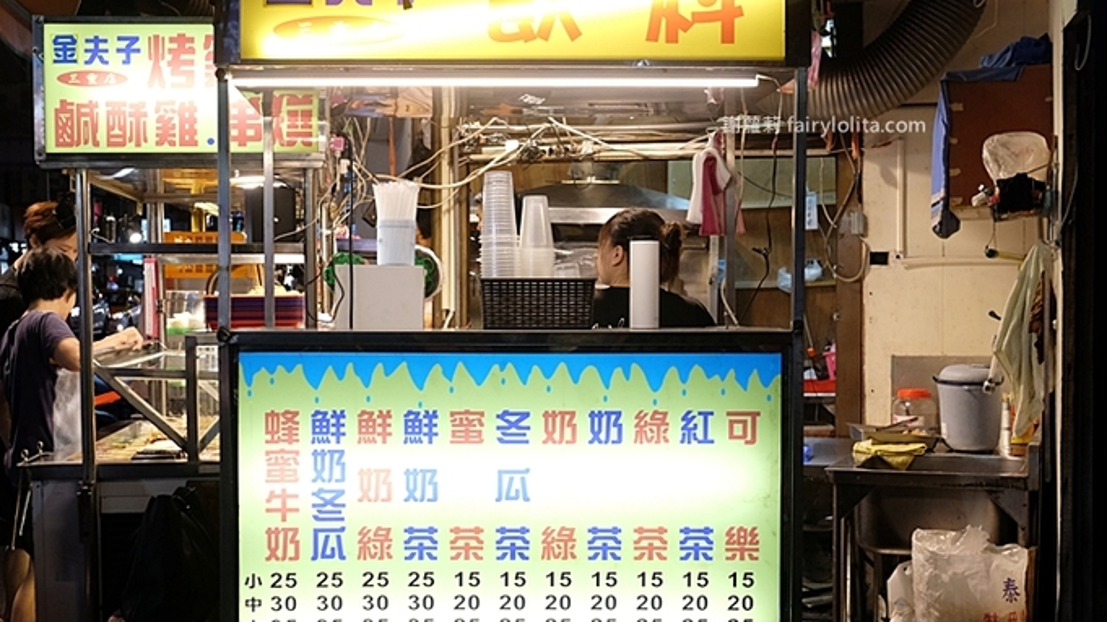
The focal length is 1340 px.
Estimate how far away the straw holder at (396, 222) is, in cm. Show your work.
Opposite edges: (396, 179), (396, 265)
Physical size ~ 20.6 cm
Size in the image = 265 - 179 = 86 px
Depth = focal length * physical size / size in the image = 1340 * 20.6 / 86 = 321.0 cm
